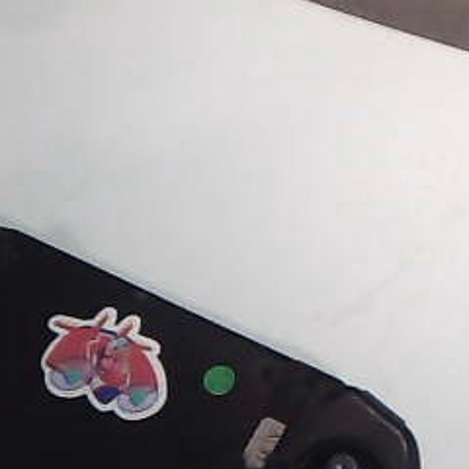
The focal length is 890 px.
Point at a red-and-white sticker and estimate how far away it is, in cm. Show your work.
Location: (104, 362)
Opposite edges: (42, 364), (161, 364)
Size in pixels = 161 − 42 = 119 px
Physical size ≈ 3.9 cm
Distance = focal length × physical size / size in pixels = 890 × 3.9 / 119 = 29.2 cm
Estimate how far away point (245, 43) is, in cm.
40.1
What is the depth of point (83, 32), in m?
0.409
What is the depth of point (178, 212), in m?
0.357
